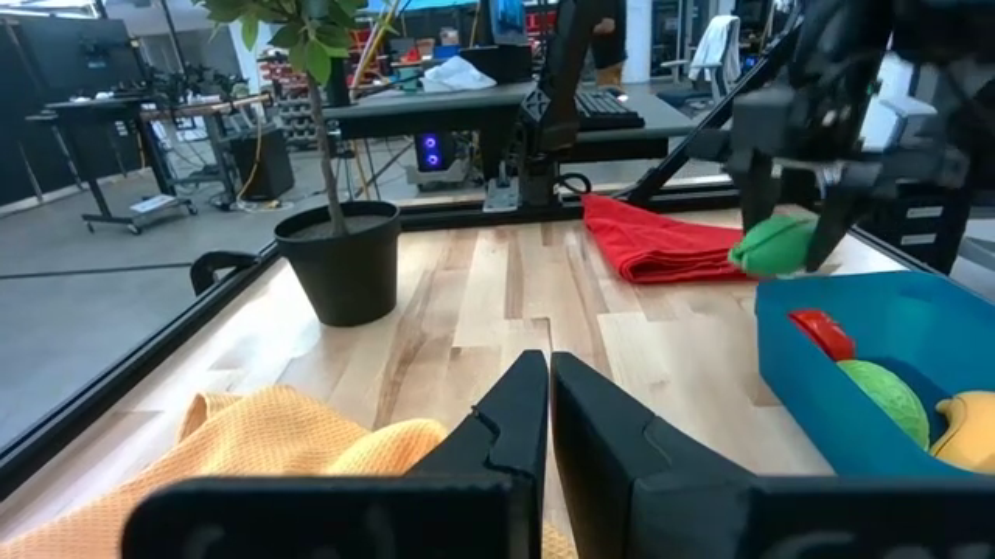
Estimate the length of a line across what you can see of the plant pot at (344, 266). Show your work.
Real size ≈ 9.9 cm
Edge pixels: (291, 263), (397, 263)
Size in the image = 397 - 291 = 106 px
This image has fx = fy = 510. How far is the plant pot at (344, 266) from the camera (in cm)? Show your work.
Distance from the camera = focal length · real size / size in the image = 510 · 9.9 / 106 = 47.6 cm
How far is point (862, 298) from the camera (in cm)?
37.0
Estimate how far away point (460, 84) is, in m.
1.173
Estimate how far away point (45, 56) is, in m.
3.322
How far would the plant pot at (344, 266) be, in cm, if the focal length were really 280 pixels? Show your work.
Distance from the camera = focal length · real size / size in the image = 280 · 9.9 / 106 = 26.2 cm
